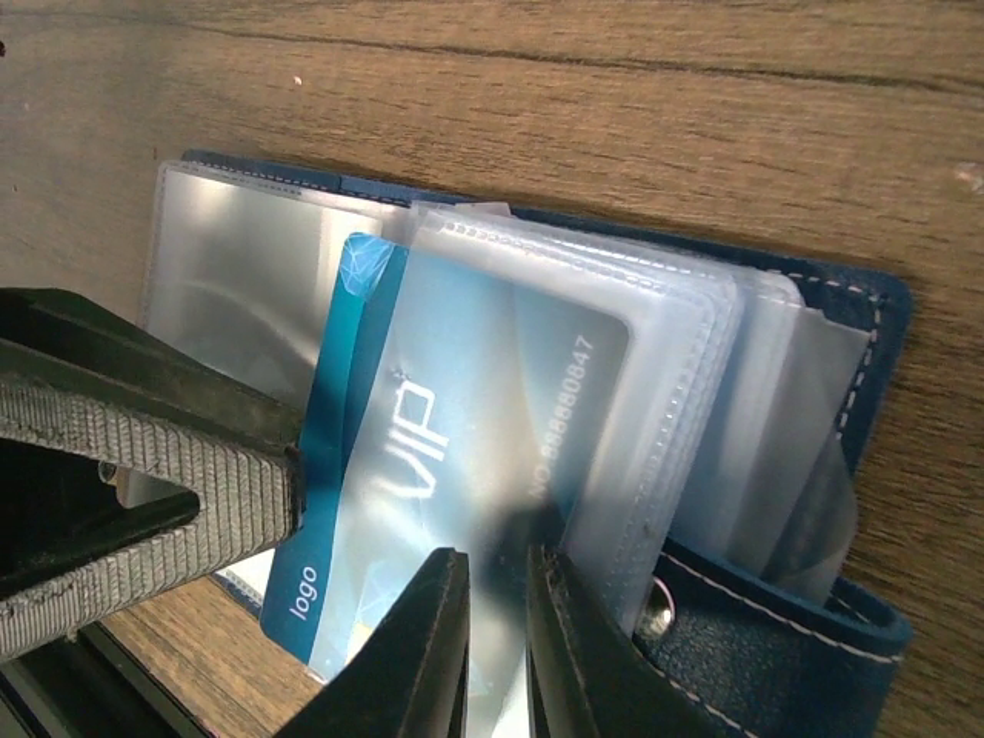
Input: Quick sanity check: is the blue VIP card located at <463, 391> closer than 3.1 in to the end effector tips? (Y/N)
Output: Y
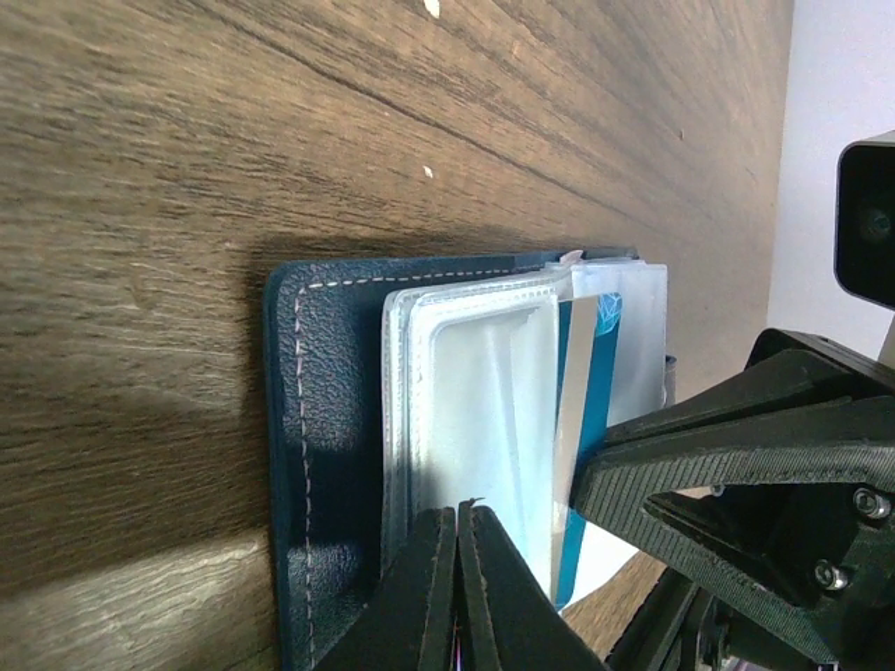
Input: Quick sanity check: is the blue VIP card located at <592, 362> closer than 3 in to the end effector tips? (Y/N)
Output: Y
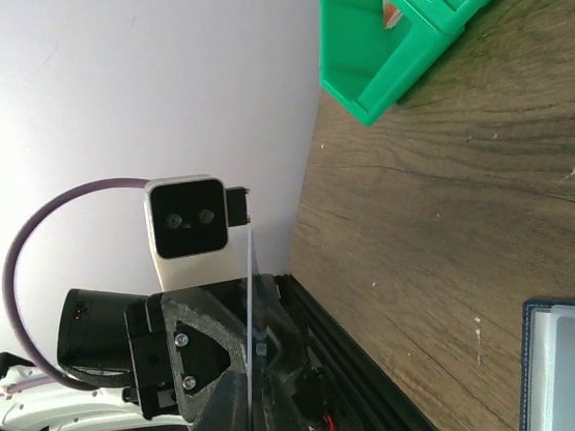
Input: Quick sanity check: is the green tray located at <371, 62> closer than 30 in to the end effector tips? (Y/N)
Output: Y
